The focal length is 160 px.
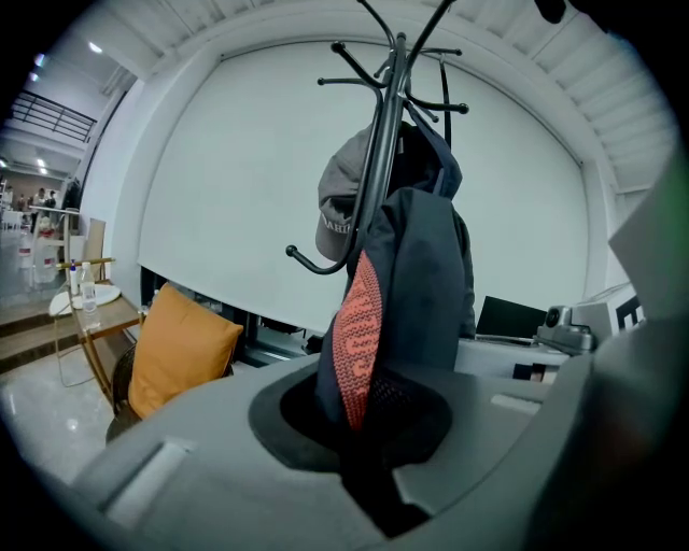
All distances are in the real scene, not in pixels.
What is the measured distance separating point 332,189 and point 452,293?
22.8cm

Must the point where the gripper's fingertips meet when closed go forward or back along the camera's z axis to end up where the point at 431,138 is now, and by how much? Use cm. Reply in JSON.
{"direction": "forward", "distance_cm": 6.0}

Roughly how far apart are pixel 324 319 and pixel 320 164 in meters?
0.61

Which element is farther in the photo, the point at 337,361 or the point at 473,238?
the point at 473,238

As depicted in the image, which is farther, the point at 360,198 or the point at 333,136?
the point at 333,136

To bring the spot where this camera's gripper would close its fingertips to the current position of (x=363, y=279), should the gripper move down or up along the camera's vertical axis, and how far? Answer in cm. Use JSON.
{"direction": "up", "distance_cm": 5.0}

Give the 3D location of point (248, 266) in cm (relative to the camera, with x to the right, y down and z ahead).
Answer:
(-39.1, -3.1, 60.3)

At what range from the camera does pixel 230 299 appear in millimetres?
613

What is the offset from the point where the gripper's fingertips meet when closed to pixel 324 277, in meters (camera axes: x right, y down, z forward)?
(-0.082, -0.041, 0.488)

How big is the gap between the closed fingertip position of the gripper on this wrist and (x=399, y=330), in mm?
35

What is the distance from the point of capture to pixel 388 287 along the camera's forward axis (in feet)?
0.31

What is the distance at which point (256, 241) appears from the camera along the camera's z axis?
597 millimetres

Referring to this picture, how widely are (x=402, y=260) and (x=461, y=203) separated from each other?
707mm

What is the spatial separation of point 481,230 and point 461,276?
2.343 feet

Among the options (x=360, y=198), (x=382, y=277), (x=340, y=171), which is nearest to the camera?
(x=382, y=277)

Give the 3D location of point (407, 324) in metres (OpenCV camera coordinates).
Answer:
(0.040, 0.032, 0.097)

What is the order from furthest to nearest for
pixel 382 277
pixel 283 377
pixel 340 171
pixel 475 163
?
1. pixel 475 163
2. pixel 340 171
3. pixel 382 277
4. pixel 283 377

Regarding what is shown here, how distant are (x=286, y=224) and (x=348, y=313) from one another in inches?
23.29

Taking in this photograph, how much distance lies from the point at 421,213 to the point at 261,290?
2.114ft

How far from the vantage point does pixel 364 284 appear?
9.1cm

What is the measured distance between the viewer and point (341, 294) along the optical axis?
0.60 m

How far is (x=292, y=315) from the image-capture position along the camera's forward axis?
610 millimetres

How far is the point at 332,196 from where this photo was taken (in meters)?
0.24

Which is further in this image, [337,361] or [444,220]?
[444,220]

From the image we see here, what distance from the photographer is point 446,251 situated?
101 mm

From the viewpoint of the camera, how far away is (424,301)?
98mm

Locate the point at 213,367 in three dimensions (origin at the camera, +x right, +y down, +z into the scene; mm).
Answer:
(-379, 272, 355)
